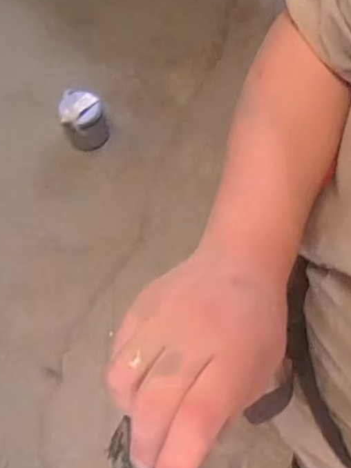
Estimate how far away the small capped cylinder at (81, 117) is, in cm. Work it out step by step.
Endpoints: (84, 90), (84, 151)
Real size ≈ 20.3 cm
Apparent size = 151 - 90 = 61 px
Focal length ≈ 510 px
Depth = focal length · real size / apparent size = 510 · 20.3 / 61 = 169.7 cm
